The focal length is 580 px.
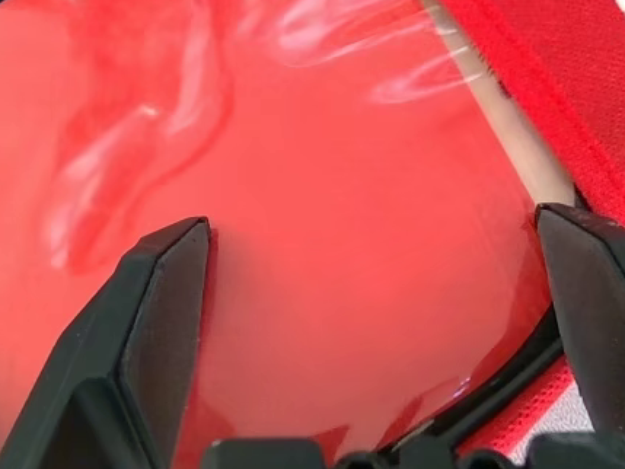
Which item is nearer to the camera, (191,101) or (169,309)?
(169,309)

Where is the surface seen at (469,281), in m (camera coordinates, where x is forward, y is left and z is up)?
(0.128, -0.035, -0.011)

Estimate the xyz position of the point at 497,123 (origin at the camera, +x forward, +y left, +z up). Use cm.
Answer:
(14.3, -4.7, 2.8)

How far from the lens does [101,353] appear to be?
82 millimetres

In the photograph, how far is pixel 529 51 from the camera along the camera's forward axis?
14.3 centimetres

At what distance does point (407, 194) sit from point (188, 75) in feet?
0.217

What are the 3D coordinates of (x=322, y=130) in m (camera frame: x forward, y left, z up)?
(0.145, -0.003, 0.026)

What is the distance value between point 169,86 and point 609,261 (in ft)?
0.371

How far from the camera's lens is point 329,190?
139mm

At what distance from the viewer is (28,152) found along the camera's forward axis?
0.487 ft

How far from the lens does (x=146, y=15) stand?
0.158 metres

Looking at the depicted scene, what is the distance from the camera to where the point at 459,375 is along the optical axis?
122 millimetres

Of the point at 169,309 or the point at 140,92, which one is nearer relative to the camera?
the point at 169,309

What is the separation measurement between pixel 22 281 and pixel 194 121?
0.057 metres

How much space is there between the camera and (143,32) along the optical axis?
6.17 inches

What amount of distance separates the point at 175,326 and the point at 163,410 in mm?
15

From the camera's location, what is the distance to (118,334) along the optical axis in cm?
8.5

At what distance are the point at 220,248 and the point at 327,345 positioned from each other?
0.034 m

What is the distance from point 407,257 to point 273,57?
6.5 cm

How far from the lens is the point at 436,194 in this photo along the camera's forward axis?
136mm
